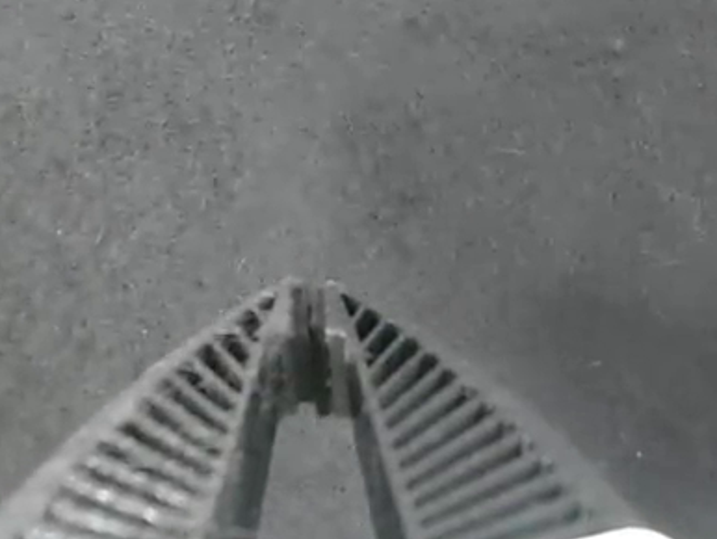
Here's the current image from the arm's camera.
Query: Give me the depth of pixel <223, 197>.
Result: 17.1 cm.
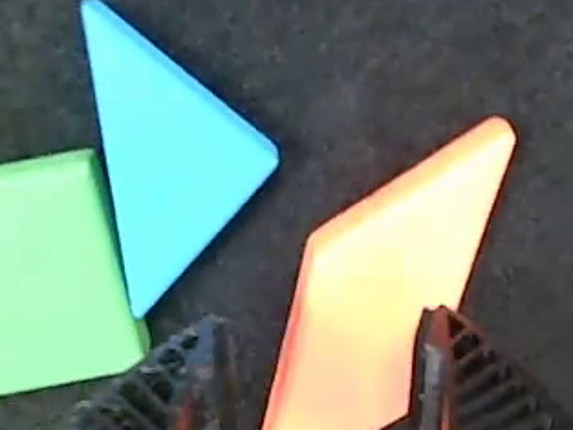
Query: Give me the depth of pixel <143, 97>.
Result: 11.7 cm.
